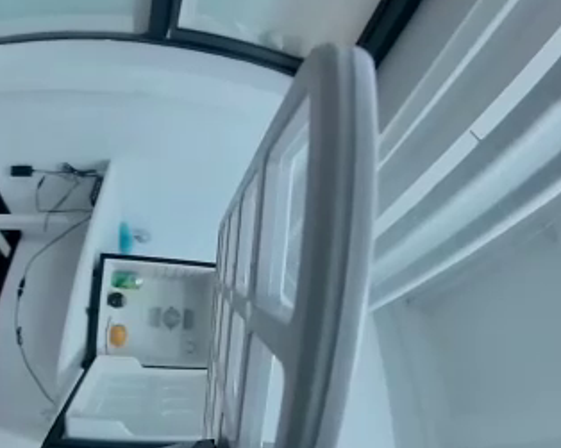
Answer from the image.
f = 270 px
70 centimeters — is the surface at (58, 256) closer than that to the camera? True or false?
False
